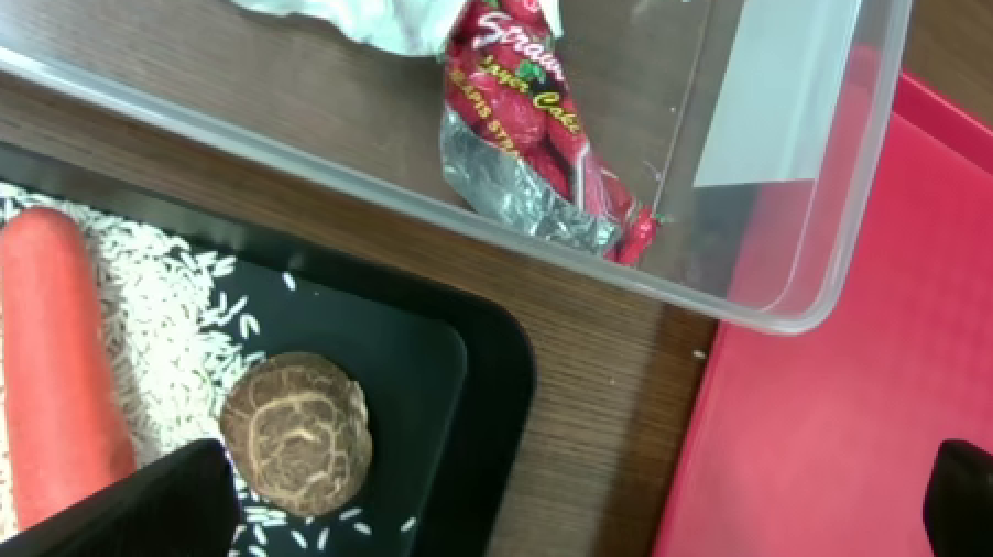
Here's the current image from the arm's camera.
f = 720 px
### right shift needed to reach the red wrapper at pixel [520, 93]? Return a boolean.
False

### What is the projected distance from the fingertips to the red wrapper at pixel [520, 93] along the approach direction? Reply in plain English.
The fingertips would draw level with the red wrapper at pixel [520, 93] after a forward move of 136 mm.

